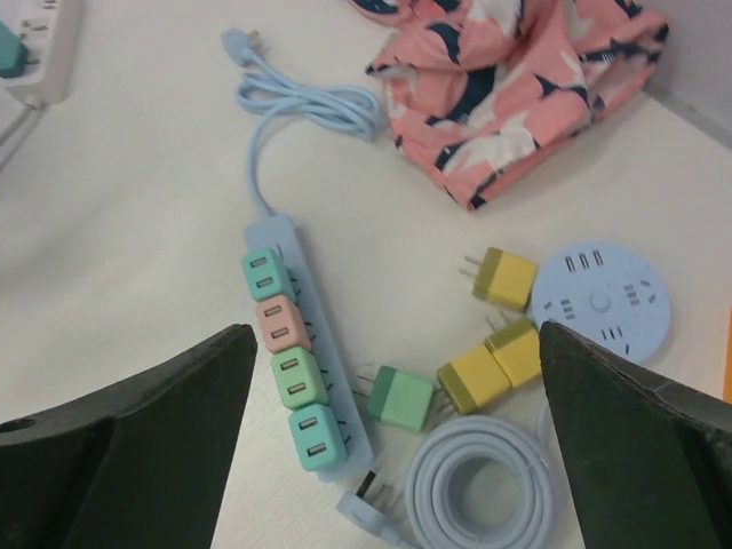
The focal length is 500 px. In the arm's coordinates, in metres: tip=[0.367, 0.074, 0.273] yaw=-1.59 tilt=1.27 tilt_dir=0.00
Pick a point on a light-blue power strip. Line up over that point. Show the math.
Light-blue power strip: pixel (269, 233)
Where the gripper would land: (413, 417)
Gap right in the picture ≈ -0.125 m
Gap up in the picture ≈ 0.157 m
Picture right, in the arm's axes = (cos(yaw), sin(yaw)) = (cos(-1.59), sin(-1.59)) = (-0.019, -1.000)
Picture up, in the arm's axes = (-sin(yaw), cos(yaw)) = (1.000, -0.019)
Move = gap right × picture right + gap up × picture up = -0.125 × (-0.019, -1.000) + 0.157 × (1.000, -0.019) = (0.159, 0.122) m
New position = tip + move = (0.367, 0.074) + (0.159, 0.122) = (0.526, 0.196) m
Length of the move = √(0.159² + 0.122²) = 0.200 m
Lined up before moving (within 0.02 m)? 0.200 ≥ 0.02, so no
